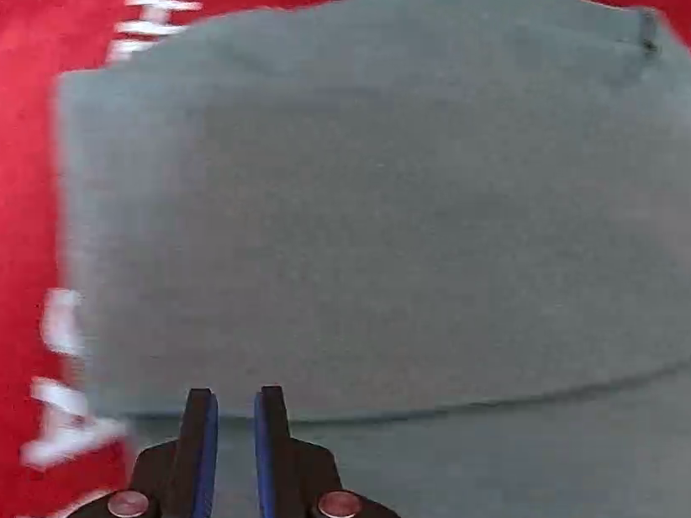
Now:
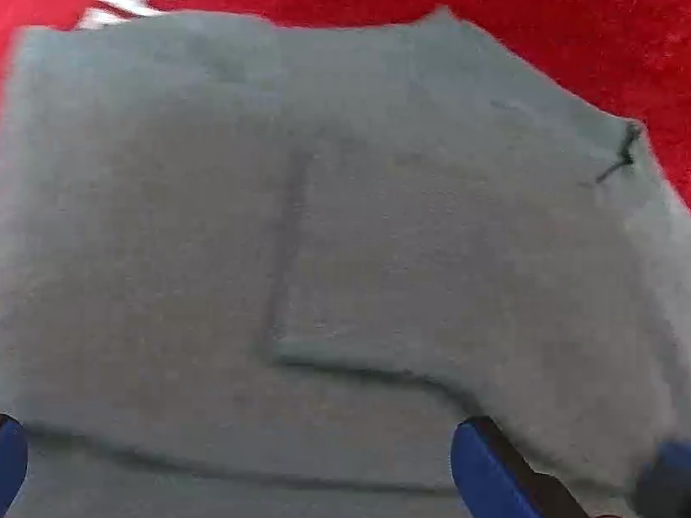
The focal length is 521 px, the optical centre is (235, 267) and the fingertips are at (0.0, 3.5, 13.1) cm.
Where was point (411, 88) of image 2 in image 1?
[427, 36]
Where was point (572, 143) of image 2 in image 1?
[593, 46]
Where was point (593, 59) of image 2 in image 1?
out of view
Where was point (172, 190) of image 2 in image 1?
[235, 181]
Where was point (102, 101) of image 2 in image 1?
[151, 121]
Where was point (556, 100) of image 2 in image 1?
[568, 9]
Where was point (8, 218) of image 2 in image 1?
[95, 242]
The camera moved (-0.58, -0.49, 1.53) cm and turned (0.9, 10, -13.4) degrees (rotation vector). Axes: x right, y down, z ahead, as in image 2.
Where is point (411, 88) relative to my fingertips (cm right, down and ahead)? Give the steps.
Same point in image 1: (427, 36)
Lens distortion: too large to triangulate
Depth by eye ≈ 22.5 cm
Right of the camera ≈ 8.3 cm
Down from the camera ≈ -8.4 cm
From the fingertips = (right, down, depth) - fingertips = (8.3, -8.4, 22.5) - (0.0, 3.5, 13.1) = (8.3, -11.9, 9.4) cm
Would closing now pinch that exact spot? no
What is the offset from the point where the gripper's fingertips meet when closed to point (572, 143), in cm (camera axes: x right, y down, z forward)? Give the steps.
Same point in image 1: (593, 46)
Lens distortion: too large to triangulate
Depth by eye ≈ 23.2 cm
Right of the camera ≈ 18.1 cm
Down from the camera ≈ -6.7 cm
From the fingertips = (right, down, depth) - fingertips = (18.1, -6.7, 23.2) - (0.0, 3.5, 13.1) = (18.1, -10.2, 10.1) cm
Would closing now pinch that exact spot? no
